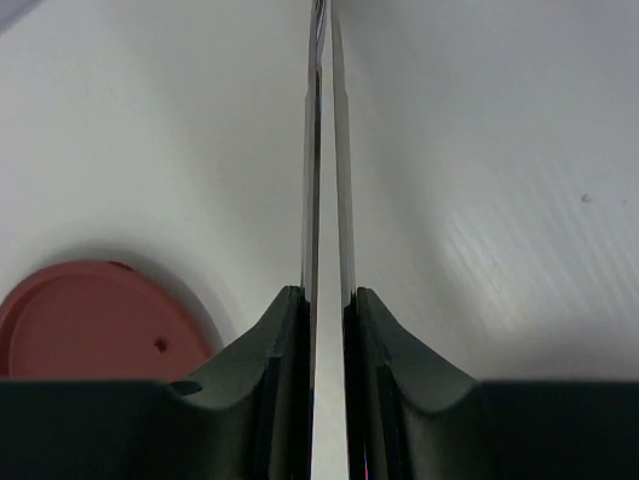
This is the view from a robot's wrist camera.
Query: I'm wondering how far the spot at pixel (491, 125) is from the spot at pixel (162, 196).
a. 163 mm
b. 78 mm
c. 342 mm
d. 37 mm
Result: a
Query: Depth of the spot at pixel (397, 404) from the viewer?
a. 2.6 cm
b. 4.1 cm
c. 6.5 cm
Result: c
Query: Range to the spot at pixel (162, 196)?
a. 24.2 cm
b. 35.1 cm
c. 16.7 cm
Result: a
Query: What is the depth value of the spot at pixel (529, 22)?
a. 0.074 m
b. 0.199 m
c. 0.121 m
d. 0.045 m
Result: b
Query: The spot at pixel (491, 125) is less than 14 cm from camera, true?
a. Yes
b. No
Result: b
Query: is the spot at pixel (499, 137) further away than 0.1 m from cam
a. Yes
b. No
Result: a
